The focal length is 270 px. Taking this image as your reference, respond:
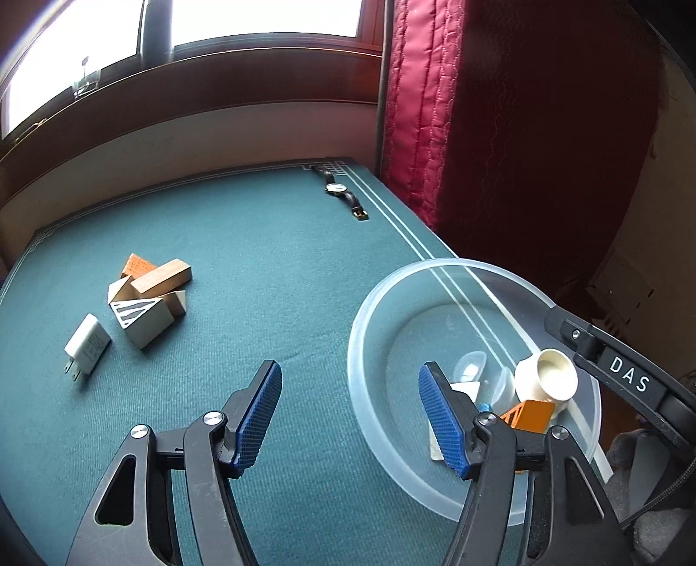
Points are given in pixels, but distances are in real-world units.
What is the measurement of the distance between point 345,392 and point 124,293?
0.675 feet

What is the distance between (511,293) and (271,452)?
250mm

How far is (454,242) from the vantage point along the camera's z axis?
37.8cm

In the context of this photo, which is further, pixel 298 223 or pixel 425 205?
pixel 425 205

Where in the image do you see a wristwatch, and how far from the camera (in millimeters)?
(344, 194), 345 millimeters

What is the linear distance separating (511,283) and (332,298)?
176 mm

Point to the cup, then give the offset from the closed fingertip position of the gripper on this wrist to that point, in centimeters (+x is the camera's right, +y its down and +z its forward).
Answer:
[550, 379], offset (17.3, 3.7, 4.1)

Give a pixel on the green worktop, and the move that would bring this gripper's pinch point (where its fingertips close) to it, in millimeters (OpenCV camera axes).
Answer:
[261,244], offset (-93, -89, 144)

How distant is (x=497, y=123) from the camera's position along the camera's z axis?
0.849 ft

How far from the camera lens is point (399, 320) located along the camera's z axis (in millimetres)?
215

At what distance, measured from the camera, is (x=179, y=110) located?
30.9cm

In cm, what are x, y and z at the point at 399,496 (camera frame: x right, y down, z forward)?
(3.0, 12.0, 12.5)

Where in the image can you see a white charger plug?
[87,346]

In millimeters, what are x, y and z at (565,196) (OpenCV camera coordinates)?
(448, -203, 390)

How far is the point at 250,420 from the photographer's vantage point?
76 mm

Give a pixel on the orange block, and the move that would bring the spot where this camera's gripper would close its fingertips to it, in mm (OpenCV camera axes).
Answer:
(529, 414), offset (116, 42, 0)

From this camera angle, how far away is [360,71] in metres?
0.377

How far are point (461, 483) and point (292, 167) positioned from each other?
0.496m

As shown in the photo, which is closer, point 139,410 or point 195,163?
point 139,410

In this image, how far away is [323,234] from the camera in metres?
0.298

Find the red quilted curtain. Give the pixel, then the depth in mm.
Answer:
(500,131), 266 mm

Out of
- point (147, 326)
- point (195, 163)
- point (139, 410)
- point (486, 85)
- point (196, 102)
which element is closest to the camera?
point (139, 410)

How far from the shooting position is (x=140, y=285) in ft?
0.597
